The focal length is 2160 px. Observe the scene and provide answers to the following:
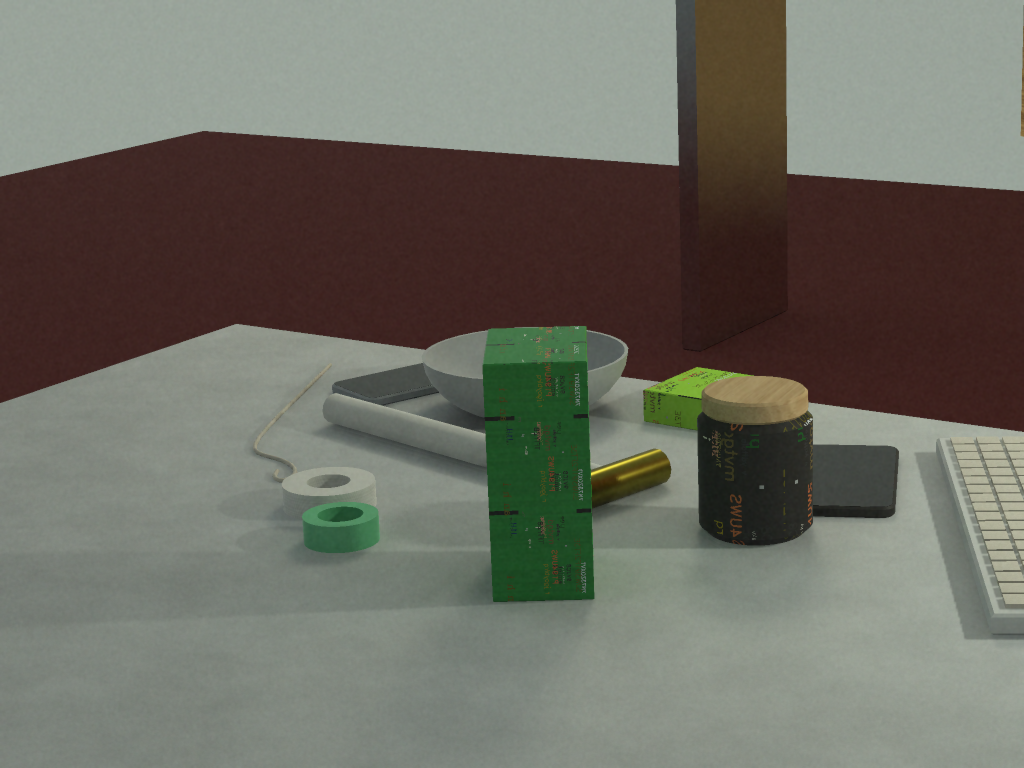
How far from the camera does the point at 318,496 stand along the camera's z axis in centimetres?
153.6

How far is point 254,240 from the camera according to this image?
19.498ft

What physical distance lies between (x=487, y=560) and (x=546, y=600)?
87mm

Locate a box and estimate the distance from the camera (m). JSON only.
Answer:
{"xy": [538, 463], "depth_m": 1.349}

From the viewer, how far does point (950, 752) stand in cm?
114.1

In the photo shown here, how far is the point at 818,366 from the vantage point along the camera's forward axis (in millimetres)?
4461

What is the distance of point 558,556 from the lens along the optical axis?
4.480 feet

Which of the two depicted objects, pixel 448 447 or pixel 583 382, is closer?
pixel 583 382

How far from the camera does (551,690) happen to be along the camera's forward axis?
123.9cm

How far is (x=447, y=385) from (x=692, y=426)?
7.81 inches

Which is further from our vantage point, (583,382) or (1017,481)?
(1017,481)

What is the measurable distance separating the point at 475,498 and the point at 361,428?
0.621 feet

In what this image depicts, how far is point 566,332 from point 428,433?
298 millimetres

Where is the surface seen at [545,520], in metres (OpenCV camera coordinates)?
(0.021, 0.086, 1.359)

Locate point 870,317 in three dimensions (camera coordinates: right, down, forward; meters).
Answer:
(0.803, -0.149, 4.839)

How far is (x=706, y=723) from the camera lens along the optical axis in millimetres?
1188

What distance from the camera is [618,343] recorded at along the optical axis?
1.80 m

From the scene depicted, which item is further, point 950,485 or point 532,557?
point 950,485
